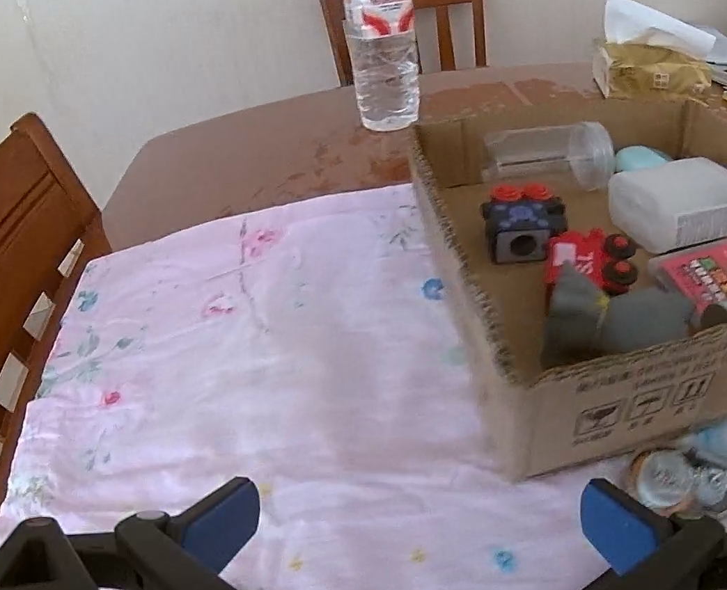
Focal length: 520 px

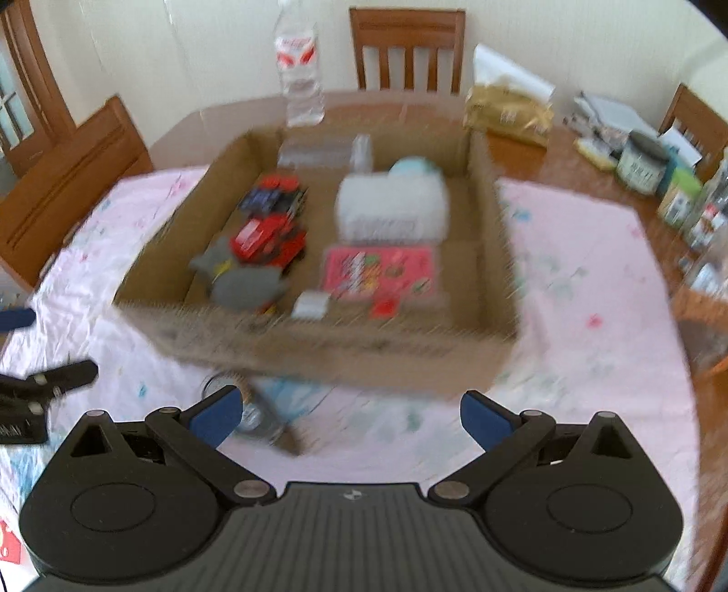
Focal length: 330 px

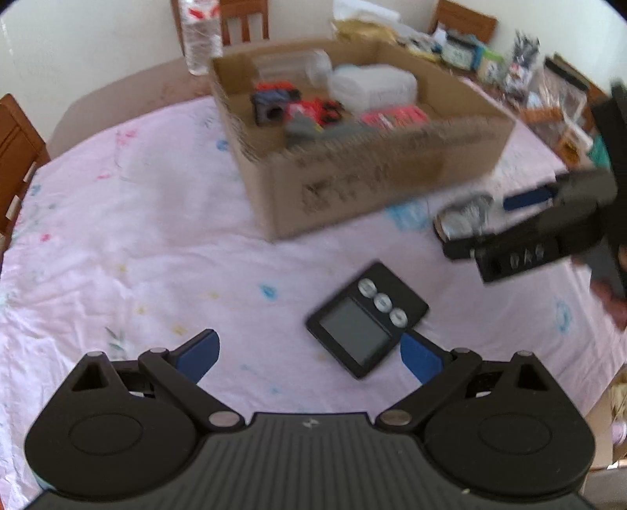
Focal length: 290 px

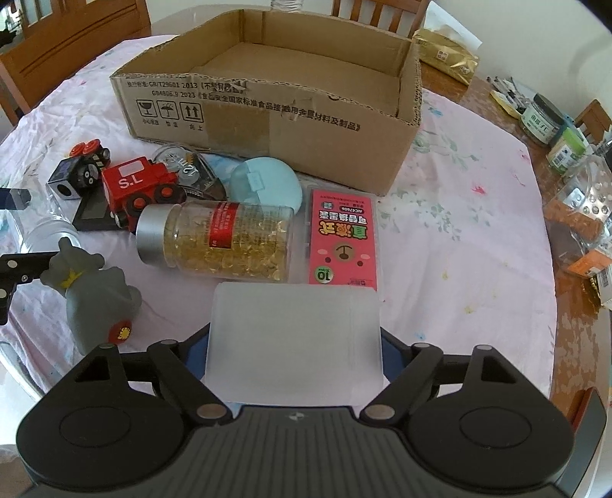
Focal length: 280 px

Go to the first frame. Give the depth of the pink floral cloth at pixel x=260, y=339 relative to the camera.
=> 31.5 centimetres
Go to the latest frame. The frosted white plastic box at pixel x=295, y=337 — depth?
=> 11.6 centimetres
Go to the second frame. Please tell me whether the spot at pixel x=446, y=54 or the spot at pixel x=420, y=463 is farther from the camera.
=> The spot at pixel x=446, y=54
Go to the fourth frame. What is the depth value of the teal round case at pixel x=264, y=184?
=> 19.1 centimetres
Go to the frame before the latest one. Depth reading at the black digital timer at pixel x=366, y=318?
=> 17.6 centimetres
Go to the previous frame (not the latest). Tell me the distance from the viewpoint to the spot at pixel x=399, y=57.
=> 31.0 centimetres
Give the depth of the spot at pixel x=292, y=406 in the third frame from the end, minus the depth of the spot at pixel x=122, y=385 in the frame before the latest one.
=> 15.5 centimetres
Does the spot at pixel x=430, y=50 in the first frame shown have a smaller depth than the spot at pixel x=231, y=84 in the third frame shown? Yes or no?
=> No
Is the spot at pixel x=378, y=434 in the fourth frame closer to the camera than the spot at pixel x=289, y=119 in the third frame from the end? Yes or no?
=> Yes
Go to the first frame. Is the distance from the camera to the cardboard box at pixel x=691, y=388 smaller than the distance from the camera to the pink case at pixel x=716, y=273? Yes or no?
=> Yes
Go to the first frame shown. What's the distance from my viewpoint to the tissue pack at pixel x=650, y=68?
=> 48.0 centimetres
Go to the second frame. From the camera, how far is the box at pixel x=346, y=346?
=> 17.3 centimetres
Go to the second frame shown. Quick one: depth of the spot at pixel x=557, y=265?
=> 26.8 centimetres
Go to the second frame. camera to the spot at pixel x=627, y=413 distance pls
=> 18.5 centimetres
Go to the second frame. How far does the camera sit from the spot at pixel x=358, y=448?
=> 20.2 centimetres
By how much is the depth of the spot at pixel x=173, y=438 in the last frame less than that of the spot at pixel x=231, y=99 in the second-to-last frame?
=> 26.7 centimetres
